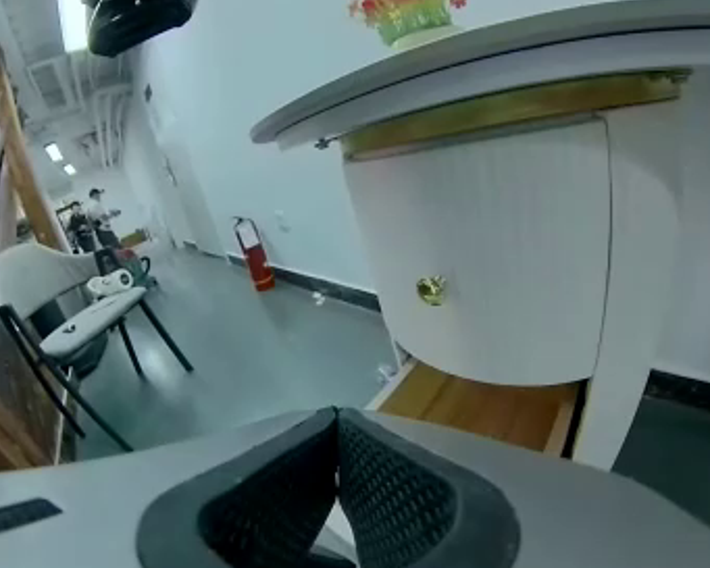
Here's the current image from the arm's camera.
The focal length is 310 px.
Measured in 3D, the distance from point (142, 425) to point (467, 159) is 138.6cm.
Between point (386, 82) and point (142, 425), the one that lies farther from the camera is point (142, 425).
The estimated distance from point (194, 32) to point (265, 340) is 177.5cm.
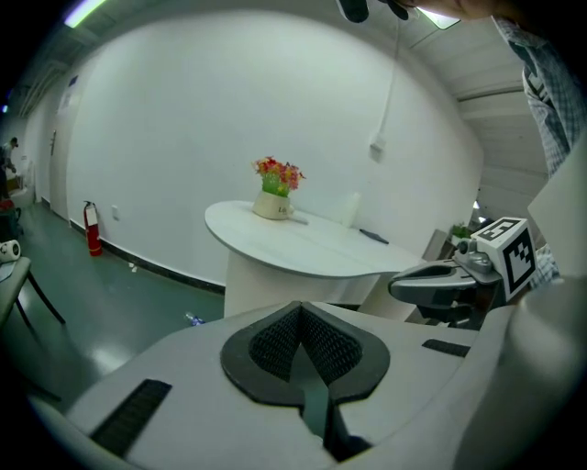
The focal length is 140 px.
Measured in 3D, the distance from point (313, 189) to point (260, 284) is 62.0cm.
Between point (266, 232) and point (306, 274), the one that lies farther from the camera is point (266, 232).
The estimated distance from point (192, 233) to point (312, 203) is 76.8cm.
